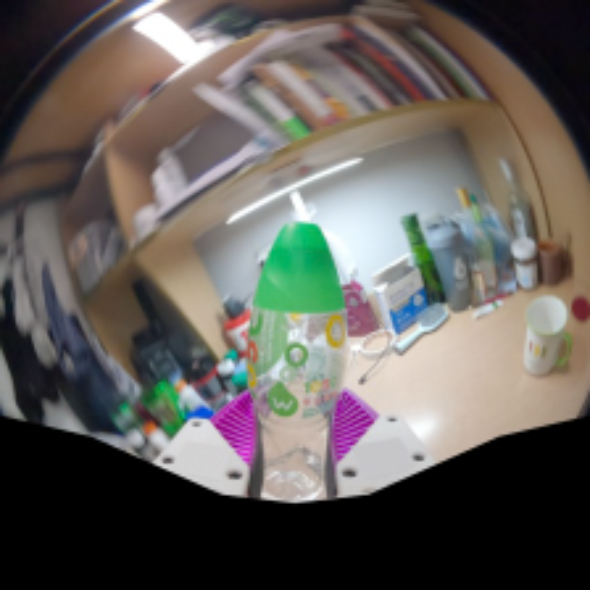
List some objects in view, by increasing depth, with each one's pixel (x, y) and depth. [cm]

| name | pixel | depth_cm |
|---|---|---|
| book | [267, 106] | 35.1 |
| green bottle | [161, 401] | 38.5 |
| gray bottle | [443, 238] | 41.0 |
| blue and white box | [404, 298] | 50.6 |
| green bottle | [422, 256] | 51.5 |

